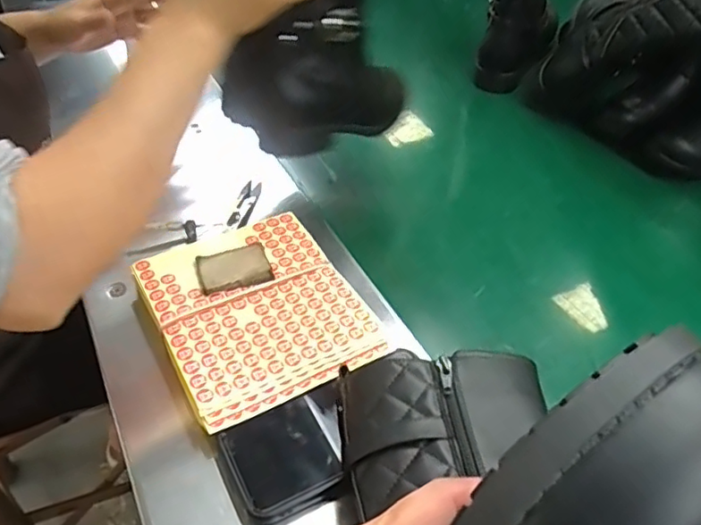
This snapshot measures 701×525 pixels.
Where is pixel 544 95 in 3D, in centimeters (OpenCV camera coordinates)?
(25.3, -21.8, 78.5)

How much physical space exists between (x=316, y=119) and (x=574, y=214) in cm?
46.1

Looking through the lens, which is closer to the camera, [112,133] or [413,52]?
[112,133]

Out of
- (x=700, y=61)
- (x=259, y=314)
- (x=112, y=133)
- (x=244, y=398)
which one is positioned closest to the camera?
(x=112, y=133)

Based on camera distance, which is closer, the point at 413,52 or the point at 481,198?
the point at 481,198

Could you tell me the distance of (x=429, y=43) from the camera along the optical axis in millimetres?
1377

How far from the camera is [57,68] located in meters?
0.80

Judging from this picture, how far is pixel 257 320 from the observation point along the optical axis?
0.47 metres

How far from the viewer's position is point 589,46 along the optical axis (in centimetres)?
74.0

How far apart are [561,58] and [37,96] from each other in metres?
0.62

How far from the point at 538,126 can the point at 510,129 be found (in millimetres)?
36

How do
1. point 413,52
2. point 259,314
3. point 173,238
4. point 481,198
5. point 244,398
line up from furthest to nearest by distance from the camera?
point 413,52
point 481,198
point 173,238
point 259,314
point 244,398

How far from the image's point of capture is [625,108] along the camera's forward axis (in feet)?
2.55

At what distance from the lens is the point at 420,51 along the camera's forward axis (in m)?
1.38

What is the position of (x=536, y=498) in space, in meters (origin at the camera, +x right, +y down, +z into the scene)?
(0.039, 0.049, 0.125)

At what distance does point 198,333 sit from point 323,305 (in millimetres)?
103

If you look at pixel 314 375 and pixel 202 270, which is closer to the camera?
pixel 314 375

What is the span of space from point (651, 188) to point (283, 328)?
1.867 feet

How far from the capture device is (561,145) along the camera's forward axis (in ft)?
2.62

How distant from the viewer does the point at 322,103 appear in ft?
1.73

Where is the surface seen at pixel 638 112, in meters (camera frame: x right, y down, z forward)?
(0.367, -0.192, 0.771)

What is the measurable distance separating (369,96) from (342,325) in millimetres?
215

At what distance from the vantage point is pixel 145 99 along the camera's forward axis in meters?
0.39
